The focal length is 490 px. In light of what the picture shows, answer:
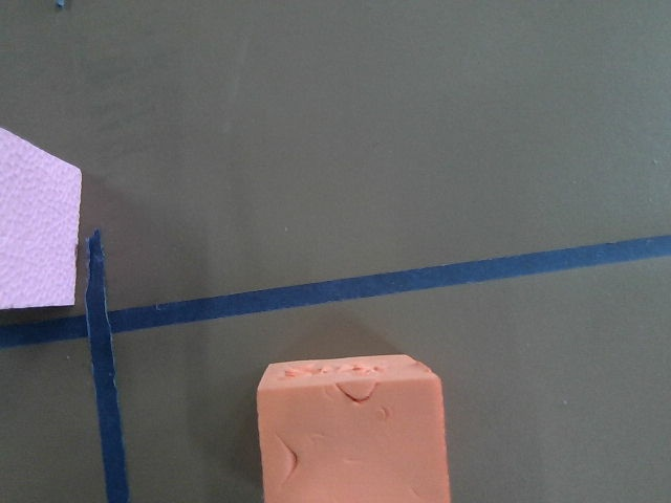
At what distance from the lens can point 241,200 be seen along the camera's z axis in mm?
217

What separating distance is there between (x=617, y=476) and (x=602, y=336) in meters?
0.062

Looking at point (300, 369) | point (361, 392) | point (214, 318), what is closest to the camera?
point (361, 392)

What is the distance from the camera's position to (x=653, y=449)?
0.718 ft

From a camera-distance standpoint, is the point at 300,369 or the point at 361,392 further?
the point at 300,369

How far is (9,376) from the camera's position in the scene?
20.5cm

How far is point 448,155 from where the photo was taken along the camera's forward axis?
22.3 centimetres

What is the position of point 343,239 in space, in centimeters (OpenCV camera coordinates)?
(0.4, -0.6, 21.8)

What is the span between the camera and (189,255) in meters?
0.213

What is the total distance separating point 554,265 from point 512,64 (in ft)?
0.315

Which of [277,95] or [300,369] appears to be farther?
[277,95]

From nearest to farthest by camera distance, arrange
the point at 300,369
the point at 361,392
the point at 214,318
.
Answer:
the point at 361,392, the point at 300,369, the point at 214,318

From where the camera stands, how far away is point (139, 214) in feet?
0.700

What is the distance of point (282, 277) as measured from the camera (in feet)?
0.706

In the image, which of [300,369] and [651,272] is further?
[651,272]

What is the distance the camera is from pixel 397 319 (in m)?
0.217

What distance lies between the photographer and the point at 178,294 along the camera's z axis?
21.2cm

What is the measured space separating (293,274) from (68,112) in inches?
4.81

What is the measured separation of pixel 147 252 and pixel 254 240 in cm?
4.6

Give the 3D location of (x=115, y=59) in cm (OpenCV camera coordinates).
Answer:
(-9.8, -8.7, 21.8)

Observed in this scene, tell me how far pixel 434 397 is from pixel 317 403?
38mm

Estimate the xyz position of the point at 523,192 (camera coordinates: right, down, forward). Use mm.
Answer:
(87, -28, 224)

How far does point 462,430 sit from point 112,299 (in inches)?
6.42
